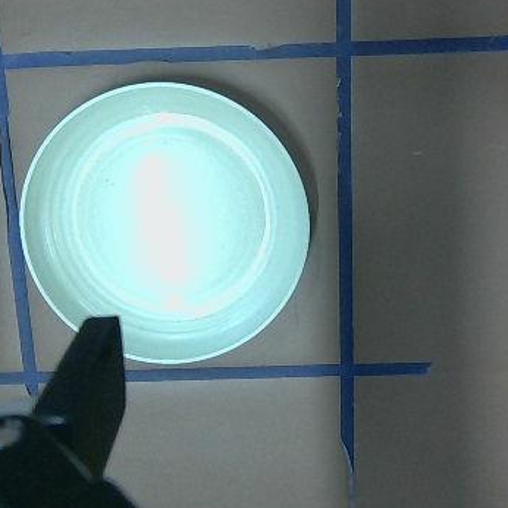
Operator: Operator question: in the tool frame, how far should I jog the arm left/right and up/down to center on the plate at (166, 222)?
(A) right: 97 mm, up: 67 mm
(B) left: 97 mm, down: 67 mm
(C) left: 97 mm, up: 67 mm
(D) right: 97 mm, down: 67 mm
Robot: (B) left: 97 mm, down: 67 mm
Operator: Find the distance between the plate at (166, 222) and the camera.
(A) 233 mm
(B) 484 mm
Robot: (B) 484 mm
